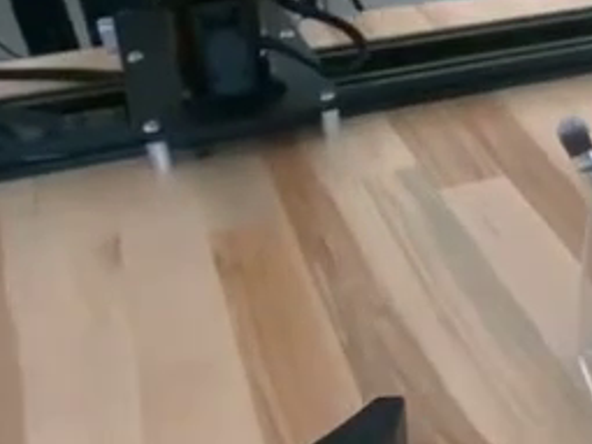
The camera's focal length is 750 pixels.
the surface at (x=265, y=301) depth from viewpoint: 14.8 in
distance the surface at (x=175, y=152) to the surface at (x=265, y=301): 6.2 in
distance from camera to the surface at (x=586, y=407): 11.5 in
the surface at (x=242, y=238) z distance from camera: 16.6 in
